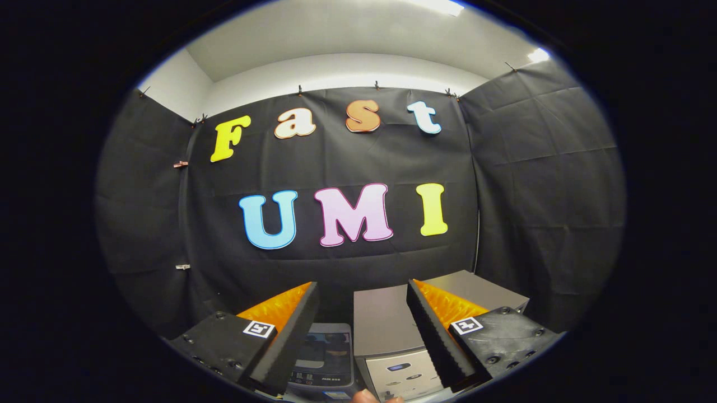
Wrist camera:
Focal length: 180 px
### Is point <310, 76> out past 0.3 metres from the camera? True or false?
true

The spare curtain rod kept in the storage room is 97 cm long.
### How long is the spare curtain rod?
The spare curtain rod is 97 cm long.

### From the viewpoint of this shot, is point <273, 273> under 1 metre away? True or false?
true

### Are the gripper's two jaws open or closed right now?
They're open.

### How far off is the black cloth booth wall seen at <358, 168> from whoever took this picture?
about 0.536 metres

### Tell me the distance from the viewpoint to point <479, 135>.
about 0.564 metres

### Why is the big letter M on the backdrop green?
It isn't green; it's pink.

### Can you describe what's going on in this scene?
A fisheye view looks past two black and orange gripper jaws toward black cloth hung on the walls, with colourful letters stuck to it. Below, between and beside the jaws, are a dark device and a pale grey boxy object, with fingertips just showing at the bottom edge. The ceiling and upper walls are white, with bright lights at the top.

